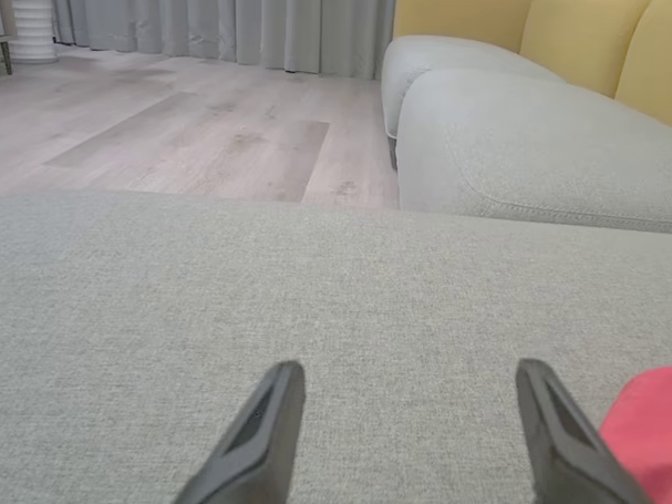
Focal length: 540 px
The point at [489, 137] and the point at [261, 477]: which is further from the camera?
point at [489, 137]
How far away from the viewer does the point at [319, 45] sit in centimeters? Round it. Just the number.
369
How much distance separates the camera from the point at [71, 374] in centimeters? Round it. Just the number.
24
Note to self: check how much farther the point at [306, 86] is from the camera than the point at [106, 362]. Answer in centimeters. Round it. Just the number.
300
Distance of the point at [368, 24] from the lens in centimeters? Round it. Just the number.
363
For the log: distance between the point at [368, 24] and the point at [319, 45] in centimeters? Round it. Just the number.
33
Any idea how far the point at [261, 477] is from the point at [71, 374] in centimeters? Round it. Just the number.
19
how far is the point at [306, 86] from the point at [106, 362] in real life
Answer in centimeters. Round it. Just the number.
315
